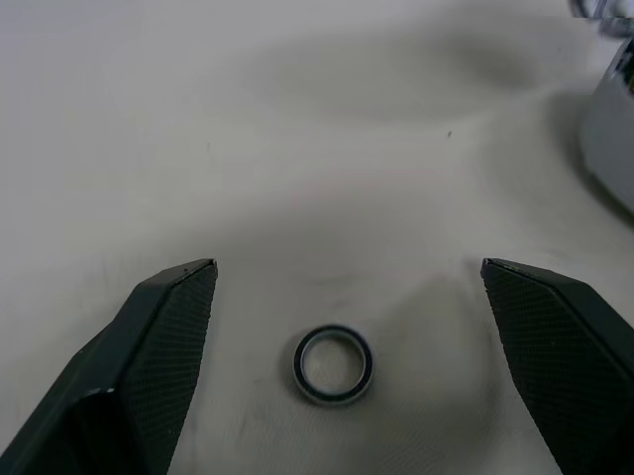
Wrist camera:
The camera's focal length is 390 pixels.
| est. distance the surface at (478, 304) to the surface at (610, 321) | 41 millimeters |
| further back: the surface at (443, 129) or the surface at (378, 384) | the surface at (443, 129) |
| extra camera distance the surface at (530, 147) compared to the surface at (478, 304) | 39 millimeters |
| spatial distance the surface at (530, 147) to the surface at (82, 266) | 158 millimeters |
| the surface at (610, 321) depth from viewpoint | 64 millimeters |
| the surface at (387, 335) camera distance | 101 millimeters |
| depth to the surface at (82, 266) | 116 millimeters |
